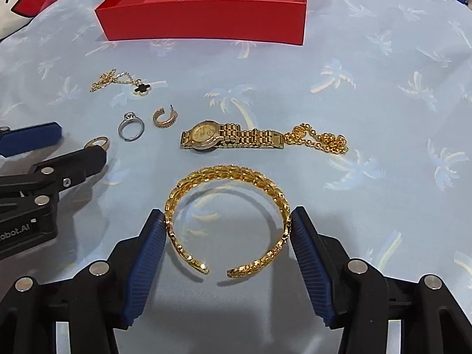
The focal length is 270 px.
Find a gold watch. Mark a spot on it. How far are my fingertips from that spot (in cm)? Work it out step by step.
Where the fingertips would meet: at (230, 222), depth ≈ 12.9 cm
Gold watch: at (208, 135), depth ≈ 17.6 cm
Ahead = object depth − fingertip depth = 17.6 − 12.9 = 4.7 cm
Right of the fingertips ≈ -1.4 cm
Down from the fingertips ≈ -4.5 cm
Straight-line distance = √(ahead² + right² + down²) = √(4.7² + (-1.4)² + (-4.5)²) = 6.7 cm
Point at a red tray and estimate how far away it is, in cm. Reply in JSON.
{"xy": [249, 7], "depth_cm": 23.2}
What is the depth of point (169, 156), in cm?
17.8
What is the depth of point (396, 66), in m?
0.228
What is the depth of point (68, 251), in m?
0.135
